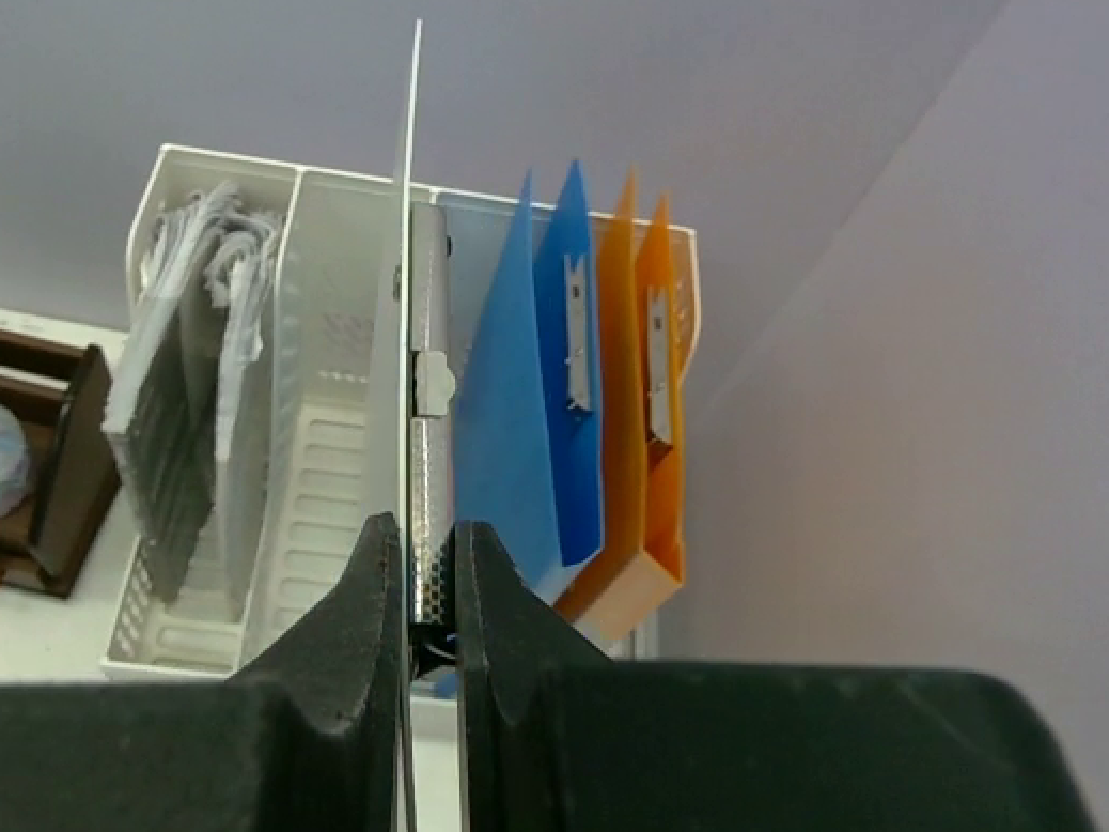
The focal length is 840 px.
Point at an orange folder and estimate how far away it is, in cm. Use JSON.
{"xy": [635, 572], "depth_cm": 36.1}
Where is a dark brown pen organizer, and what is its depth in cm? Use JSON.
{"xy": [33, 548], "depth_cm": 54.5}
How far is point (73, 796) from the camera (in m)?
0.031
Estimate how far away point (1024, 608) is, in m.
0.338
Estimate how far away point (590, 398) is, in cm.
38.6
